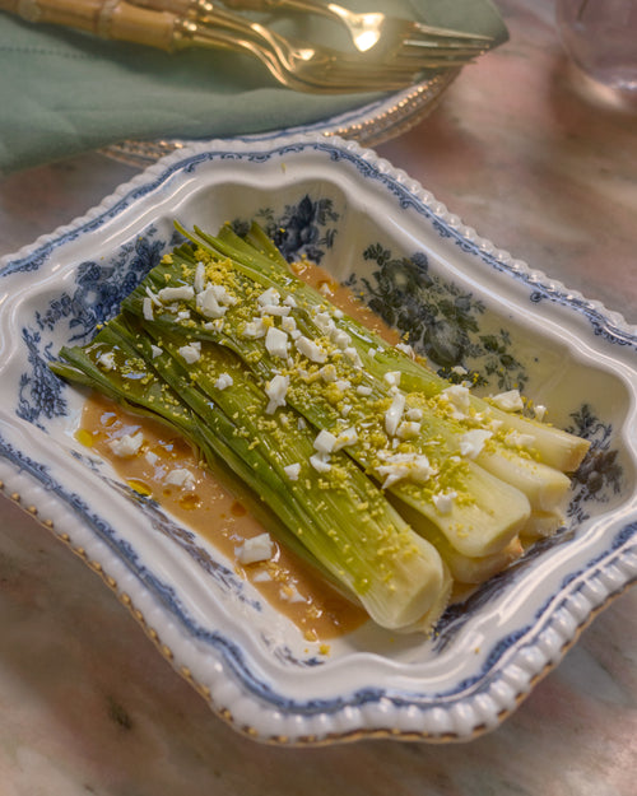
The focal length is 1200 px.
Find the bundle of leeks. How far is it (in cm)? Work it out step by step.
Position in the image: (331, 424)
Edge pixels: (129, 298), (519, 547)
Apparent size = √((519 - 129)² + (547 - 298)²) = 463 px
Actual size ≈ 15.4 cm
Distance = focal length · actual size / apparent size = 1200 · 15.4 / 463 = 39.9 cm
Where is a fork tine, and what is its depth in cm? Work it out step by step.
Position in the image: (450, 33)
Edge pixels: (410, 26), (492, 40)
Apparent size = √((492 - 410)² + (40 - 26)²) = 83 px
Actual size ≈ 3.7 cm
Distance = focal length · actual size / apparent size = 1200 · 3.7 / 83 = 53.5 cm
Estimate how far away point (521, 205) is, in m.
0.534
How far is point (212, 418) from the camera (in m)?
0.411
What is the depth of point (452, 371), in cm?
44.4
